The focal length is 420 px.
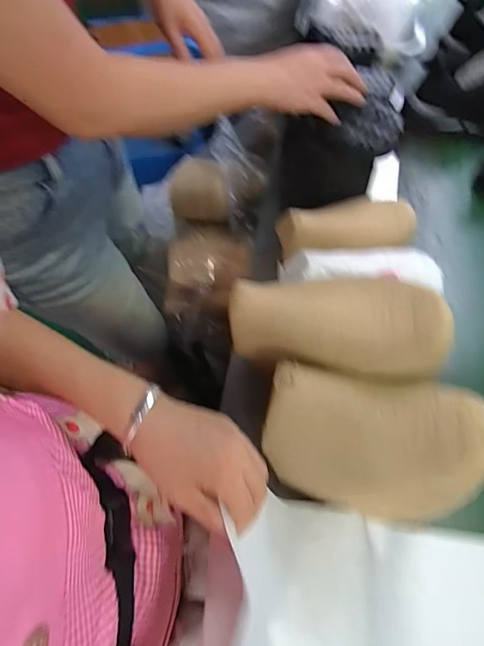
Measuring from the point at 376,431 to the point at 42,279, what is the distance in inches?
19.60

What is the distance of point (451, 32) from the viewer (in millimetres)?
908

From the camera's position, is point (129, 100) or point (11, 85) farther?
point (129, 100)

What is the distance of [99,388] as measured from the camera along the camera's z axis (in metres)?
0.333

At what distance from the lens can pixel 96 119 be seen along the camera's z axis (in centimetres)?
38.0

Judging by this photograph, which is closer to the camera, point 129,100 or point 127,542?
point 127,542

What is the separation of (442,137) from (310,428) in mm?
739

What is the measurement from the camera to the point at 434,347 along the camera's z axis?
1.202 ft

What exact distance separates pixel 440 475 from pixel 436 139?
730mm

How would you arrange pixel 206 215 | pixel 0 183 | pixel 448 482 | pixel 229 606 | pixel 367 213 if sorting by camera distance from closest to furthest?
pixel 229 606
pixel 448 482
pixel 0 183
pixel 367 213
pixel 206 215

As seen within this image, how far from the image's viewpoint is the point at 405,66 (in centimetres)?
85.4

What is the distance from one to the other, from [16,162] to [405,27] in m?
0.823

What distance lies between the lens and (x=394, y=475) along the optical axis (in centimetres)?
39.2

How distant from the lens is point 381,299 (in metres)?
0.380

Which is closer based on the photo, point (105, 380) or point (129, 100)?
point (105, 380)

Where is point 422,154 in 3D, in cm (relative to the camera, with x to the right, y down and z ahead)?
(37.4, -34.8, 86.0)

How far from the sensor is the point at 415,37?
852 mm

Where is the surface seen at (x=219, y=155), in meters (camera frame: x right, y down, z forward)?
(-0.047, -0.351, 0.874)

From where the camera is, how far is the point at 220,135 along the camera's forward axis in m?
0.858

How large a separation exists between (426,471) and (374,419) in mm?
63

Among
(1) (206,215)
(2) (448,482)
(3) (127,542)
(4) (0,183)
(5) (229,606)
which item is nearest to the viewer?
(5) (229,606)

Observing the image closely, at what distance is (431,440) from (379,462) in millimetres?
51

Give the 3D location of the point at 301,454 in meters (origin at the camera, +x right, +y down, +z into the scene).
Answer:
(0.057, 0.125, 0.399)
